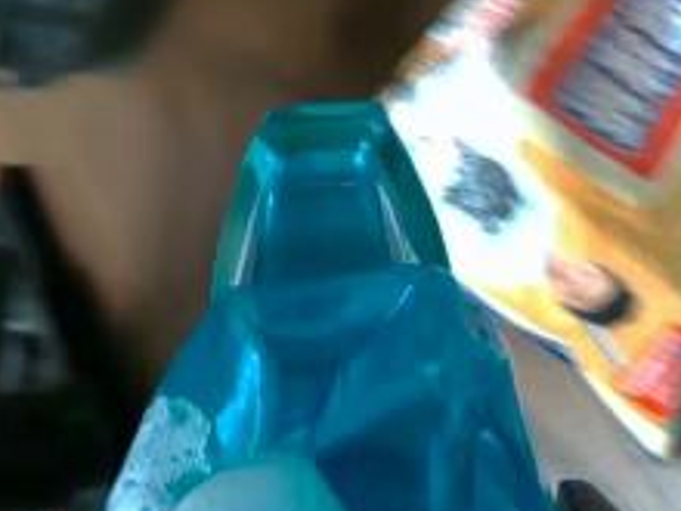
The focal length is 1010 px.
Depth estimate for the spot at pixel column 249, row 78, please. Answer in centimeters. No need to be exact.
45

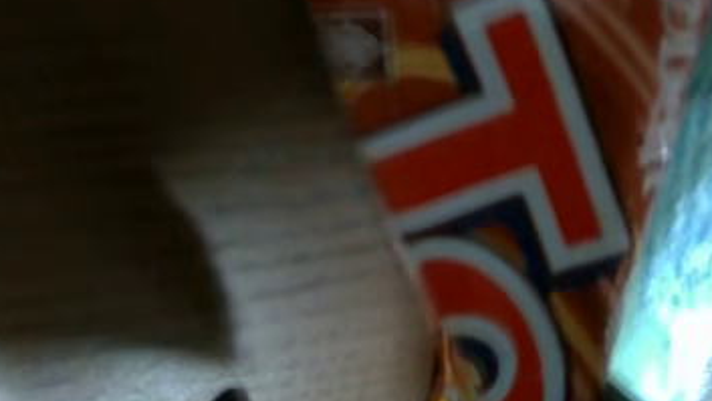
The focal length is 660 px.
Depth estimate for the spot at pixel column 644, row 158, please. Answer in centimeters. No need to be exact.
7

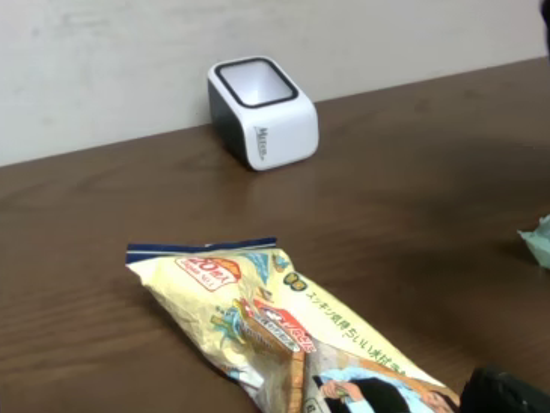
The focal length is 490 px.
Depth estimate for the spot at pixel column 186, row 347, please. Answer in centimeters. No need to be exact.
31

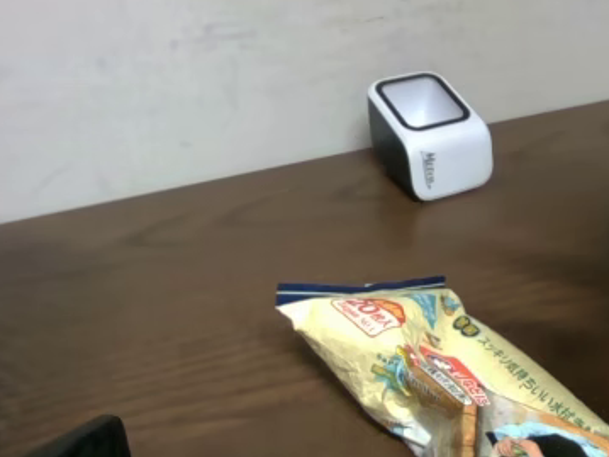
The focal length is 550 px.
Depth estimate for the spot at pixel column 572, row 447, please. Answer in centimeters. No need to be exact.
20

